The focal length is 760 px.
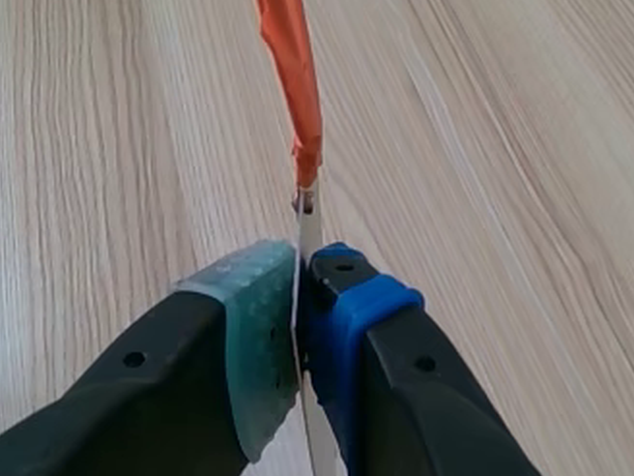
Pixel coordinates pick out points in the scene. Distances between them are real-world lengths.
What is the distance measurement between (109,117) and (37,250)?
0.091 metres

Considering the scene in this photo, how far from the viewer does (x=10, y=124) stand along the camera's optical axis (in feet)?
1.420

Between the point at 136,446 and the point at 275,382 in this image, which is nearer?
the point at 136,446

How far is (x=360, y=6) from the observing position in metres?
0.481

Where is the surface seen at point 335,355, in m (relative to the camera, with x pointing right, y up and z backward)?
(0.003, -0.016, -0.106)

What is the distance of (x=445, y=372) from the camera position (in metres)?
0.088

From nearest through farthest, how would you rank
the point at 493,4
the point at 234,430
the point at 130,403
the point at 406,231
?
the point at 130,403, the point at 234,430, the point at 406,231, the point at 493,4

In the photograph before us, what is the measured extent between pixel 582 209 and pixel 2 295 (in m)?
0.292

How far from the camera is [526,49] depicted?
0.457m

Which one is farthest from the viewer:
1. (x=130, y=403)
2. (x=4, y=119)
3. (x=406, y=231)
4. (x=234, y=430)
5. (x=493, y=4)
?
(x=493, y=4)

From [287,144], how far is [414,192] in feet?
0.249

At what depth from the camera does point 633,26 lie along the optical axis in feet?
1.531

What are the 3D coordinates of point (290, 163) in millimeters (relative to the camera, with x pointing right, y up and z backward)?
(-13, 40, -412)

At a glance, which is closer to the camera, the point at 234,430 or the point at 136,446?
the point at 136,446

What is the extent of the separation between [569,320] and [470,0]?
23.3 centimetres

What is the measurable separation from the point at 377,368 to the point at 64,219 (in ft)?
1.090

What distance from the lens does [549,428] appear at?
0.323 meters

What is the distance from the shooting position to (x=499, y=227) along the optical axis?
38.4 cm

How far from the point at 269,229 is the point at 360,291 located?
285mm

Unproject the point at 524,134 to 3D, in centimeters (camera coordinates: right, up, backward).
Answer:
(11.7, 5.8, -41.8)

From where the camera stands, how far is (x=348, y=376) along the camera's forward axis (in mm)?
102

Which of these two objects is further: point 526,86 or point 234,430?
point 526,86

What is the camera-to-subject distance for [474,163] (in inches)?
16.08
